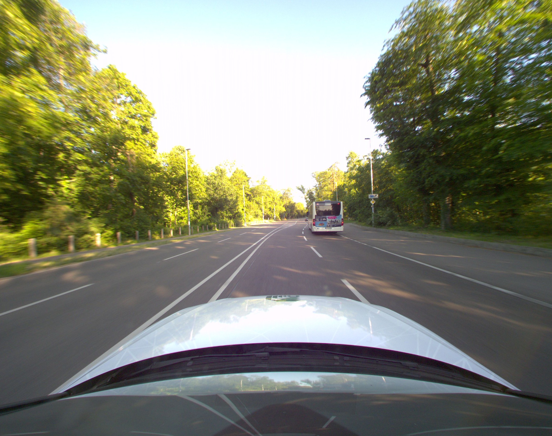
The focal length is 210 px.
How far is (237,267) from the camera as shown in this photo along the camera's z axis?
6.60 m

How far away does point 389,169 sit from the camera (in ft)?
86.9

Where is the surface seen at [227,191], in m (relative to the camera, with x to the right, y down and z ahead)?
(-9.85, -4.68, 38.50)

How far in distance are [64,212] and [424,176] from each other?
2308 cm

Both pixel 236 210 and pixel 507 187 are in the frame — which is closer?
pixel 507 187

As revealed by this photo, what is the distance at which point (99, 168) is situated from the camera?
15.5 m

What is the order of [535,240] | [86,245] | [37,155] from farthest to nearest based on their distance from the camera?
1. [86,245]
2. [37,155]
3. [535,240]

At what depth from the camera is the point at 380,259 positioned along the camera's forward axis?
300 inches

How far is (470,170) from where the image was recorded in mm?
12629

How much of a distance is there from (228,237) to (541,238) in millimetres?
17499

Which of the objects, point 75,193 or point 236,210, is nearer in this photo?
point 75,193

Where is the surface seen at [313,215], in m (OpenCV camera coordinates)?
(2.70, -0.10, 16.71)

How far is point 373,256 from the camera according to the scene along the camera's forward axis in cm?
817

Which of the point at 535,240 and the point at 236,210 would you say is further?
the point at 236,210

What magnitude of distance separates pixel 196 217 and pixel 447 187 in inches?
1450

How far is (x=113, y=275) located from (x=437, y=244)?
14.1 metres

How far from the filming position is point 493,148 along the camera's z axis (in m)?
10.9

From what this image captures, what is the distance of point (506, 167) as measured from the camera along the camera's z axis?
36.2 ft

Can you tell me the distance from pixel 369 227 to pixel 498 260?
1733cm

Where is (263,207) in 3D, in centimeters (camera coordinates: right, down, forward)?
(-645, -354, 7991)

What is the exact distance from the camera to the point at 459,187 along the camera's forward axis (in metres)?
13.5

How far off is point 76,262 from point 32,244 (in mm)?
4658

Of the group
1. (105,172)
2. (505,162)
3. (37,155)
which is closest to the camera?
(37,155)
